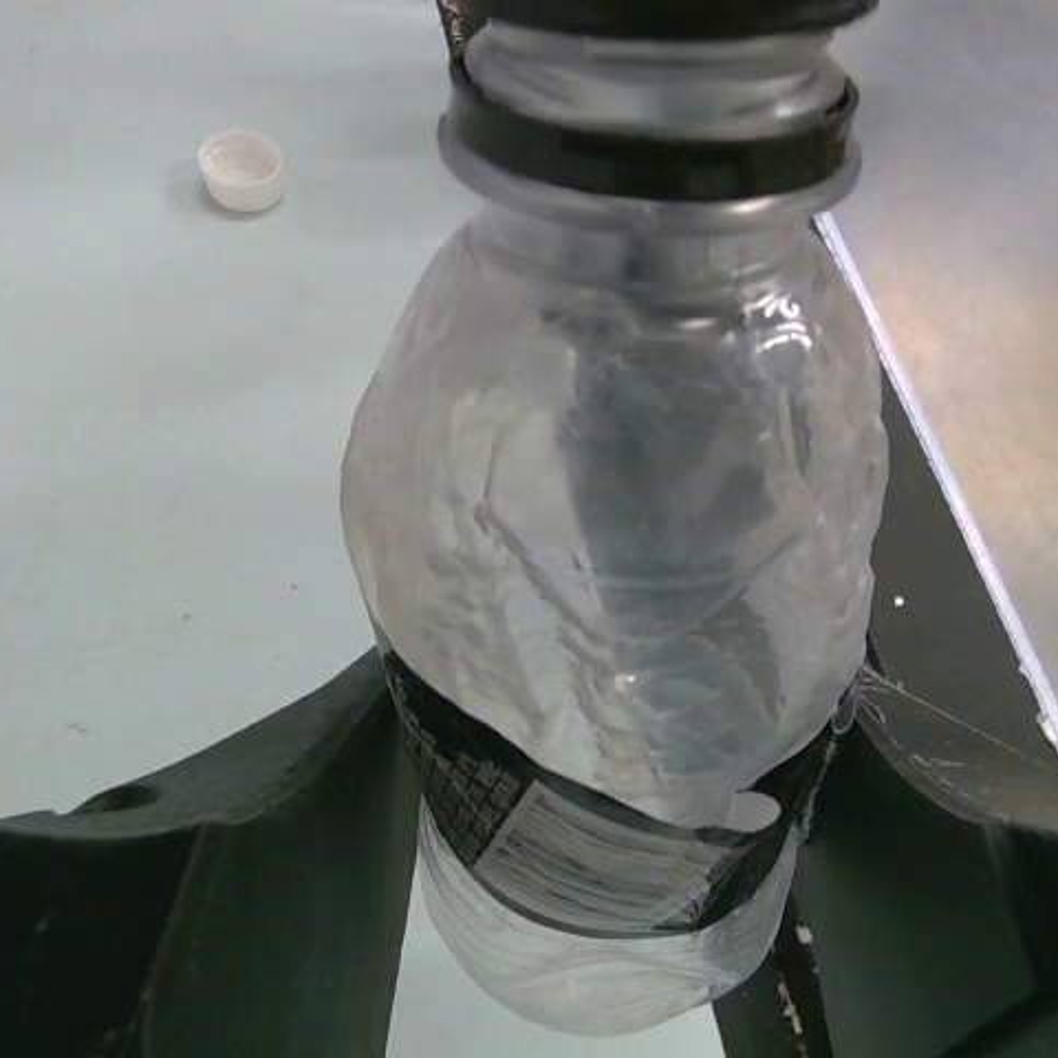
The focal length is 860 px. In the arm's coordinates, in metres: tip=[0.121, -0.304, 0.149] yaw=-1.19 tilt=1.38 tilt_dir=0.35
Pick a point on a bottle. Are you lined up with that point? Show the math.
Bottle: pixel (611, 474)
Spot straight below the gripper: (611, 637)
Offset right in the image: about -0.014 m
Offset up in the image: about -0.015 m, ignoring height (the point only appears above the landing spot because of the viewpoint)
Image right, in the arm's axes = (cos(yaw), sin(yaw)) = (cos(-1.19), sin(-1.19)) = (0.372, -0.928)
Image up, in the arm's axes = (-sin(yaw), cos(yaw)) = (0.928, 0.372)
Move = offset right * image right + offset up * image up = -0.014 * (0.372, -0.928) + (-0.015) * (0.928, 0.372) = (-0.019, 0.007) m
Goal = tip + move = (0.121, -0.304) + (-0.019, 0.007) = (0.102, -0.297) m
Length of the move = sqrt((-0.019)^2 + 0.007^2) = 0.02025 m
Lined up (within 0.02 m)? 0.02025 >= 0.02, so no
